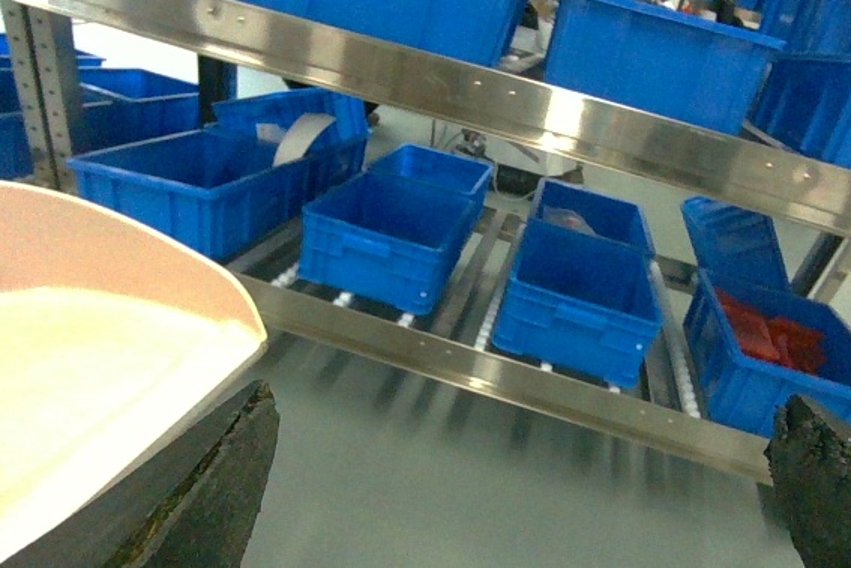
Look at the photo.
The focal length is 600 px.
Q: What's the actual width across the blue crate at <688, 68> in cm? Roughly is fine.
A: Around 15 centimetres across.
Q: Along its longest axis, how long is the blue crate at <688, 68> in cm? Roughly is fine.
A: around 32 centimetres
